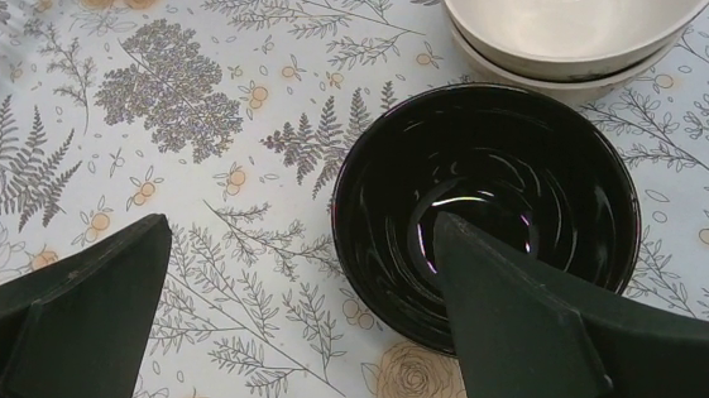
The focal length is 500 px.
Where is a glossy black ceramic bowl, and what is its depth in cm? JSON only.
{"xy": [504, 157], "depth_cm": 22.6}
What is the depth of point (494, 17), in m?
0.267
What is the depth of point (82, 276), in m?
0.094
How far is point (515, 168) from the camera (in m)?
0.226
